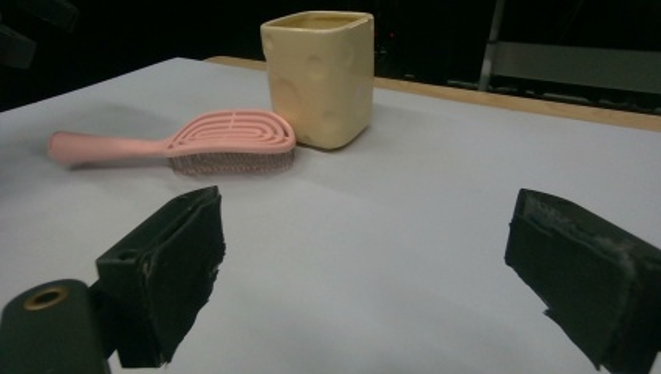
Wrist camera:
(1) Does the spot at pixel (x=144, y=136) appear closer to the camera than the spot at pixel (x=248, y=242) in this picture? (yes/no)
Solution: No
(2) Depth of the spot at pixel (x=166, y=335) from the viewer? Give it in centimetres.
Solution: Roughly 6.9 centimeters
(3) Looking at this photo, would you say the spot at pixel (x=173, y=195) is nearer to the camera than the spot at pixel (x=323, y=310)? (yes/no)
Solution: No
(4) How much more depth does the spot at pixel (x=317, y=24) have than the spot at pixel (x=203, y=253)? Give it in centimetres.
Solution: Roughly 25.3 centimeters
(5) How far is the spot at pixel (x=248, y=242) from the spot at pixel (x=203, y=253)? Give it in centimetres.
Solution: Roughly 15.4 centimeters
